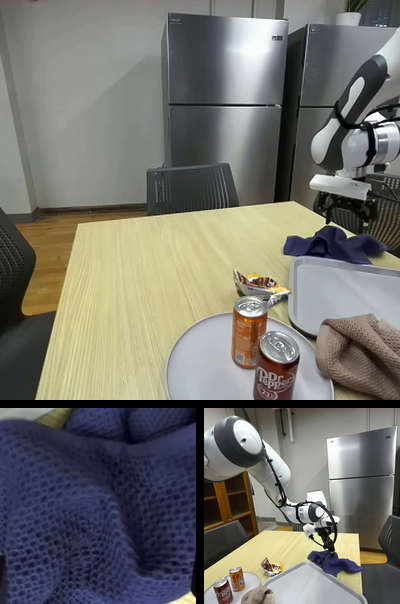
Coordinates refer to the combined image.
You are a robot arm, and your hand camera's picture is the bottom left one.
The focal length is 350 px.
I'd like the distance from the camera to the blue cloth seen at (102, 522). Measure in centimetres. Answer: 19.7 centimetres
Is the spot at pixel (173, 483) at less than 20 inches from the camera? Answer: yes
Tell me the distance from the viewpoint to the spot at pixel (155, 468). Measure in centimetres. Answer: 19.3 centimetres
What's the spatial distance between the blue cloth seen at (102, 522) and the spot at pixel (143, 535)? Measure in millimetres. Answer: 22 millimetres
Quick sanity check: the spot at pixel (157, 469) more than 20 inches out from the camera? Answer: no
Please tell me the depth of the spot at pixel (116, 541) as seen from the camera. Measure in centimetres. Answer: 18.9 centimetres
